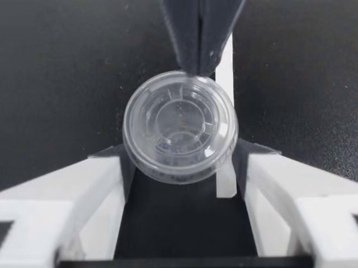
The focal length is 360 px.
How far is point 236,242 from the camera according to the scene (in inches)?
5.87

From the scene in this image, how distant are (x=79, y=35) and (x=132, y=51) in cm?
3.1

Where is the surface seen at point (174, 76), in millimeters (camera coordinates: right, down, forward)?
(-6, -21, 138)

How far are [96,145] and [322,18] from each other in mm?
137

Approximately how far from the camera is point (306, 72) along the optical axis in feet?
0.59

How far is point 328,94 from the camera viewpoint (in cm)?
17.6

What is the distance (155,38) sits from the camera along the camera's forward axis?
190 millimetres

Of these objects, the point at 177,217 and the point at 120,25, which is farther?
the point at 120,25

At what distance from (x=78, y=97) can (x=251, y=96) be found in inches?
3.36

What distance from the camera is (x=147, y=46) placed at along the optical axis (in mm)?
188

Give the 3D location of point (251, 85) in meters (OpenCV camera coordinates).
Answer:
(0.031, -0.024, 0.178)

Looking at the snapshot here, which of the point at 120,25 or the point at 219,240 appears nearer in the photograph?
the point at 219,240

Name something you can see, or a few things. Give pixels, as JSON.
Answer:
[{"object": "cup", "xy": [179, 125]}]

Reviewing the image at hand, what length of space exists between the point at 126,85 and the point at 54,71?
0.126ft

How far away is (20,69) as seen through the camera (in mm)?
184

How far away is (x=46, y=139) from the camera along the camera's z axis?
16.8 cm

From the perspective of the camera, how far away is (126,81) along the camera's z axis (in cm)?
18.0
